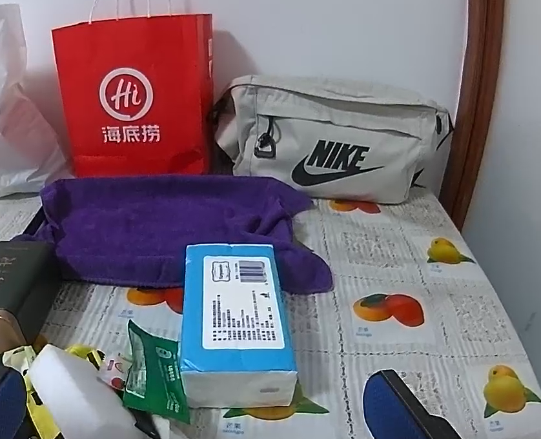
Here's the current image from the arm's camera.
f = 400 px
The range from the camera to the green sachet seen at (155, 380) is 27.8 cm.
The camera is separated from the white sponge block seen at (81, 402) by 19.8 cm.
Along the camera's viewing axis, the purple towel seen at (168, 225) is 52.4 cm out.
The image puts the blue tissue pack seen at (236, 321) at a depth of 31.2 cm.
In this image, the depth of the spot at pixel (510, 147) is roughly 61.0 cm.
